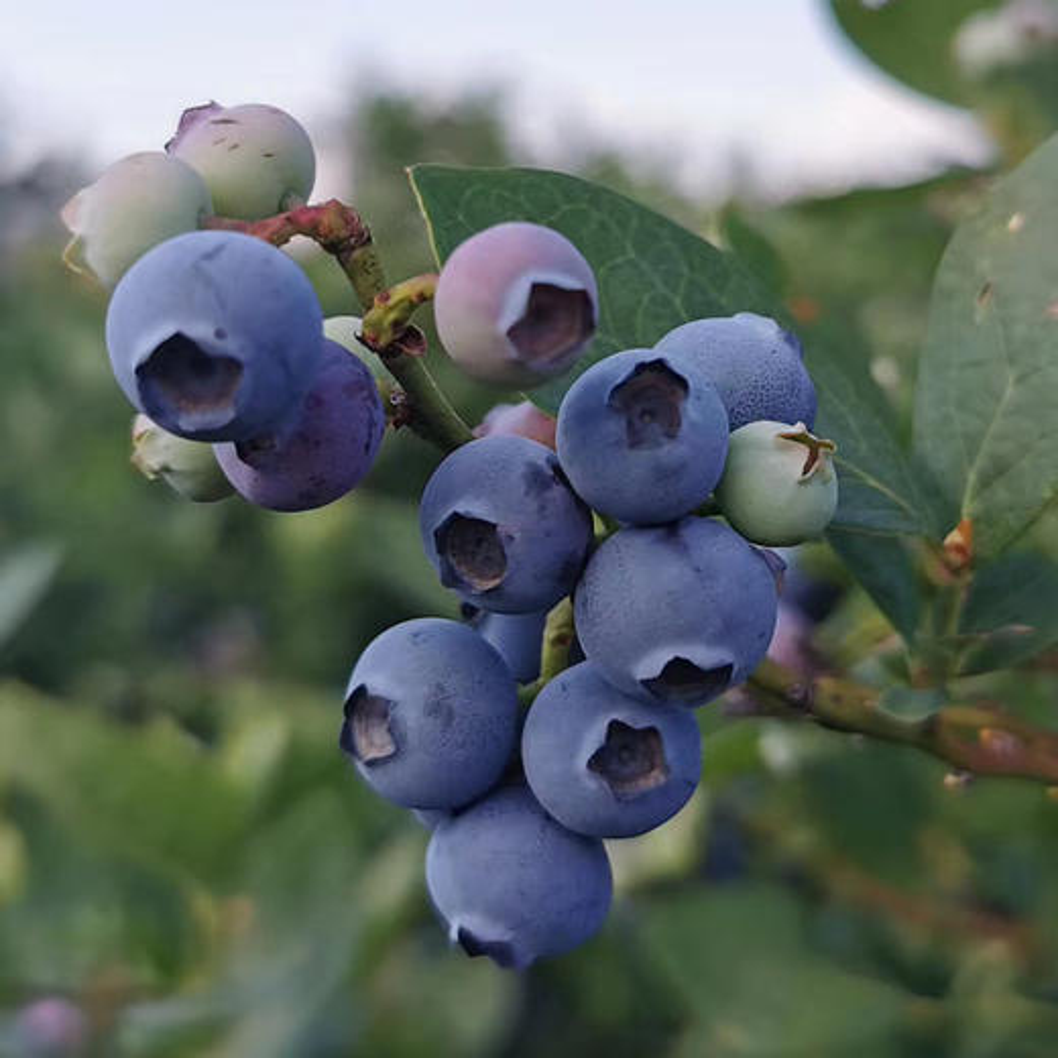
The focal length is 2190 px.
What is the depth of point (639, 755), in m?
0.177
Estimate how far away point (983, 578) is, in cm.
22.2
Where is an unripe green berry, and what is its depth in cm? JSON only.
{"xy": [133, 212], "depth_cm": 16.5}
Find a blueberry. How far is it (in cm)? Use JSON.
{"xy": [214, 336], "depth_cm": 15.6}
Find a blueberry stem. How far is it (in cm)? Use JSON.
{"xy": [369, 291], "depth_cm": 16.8}
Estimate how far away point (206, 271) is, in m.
0.157
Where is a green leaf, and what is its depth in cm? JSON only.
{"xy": [676, 296], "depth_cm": 19.9}
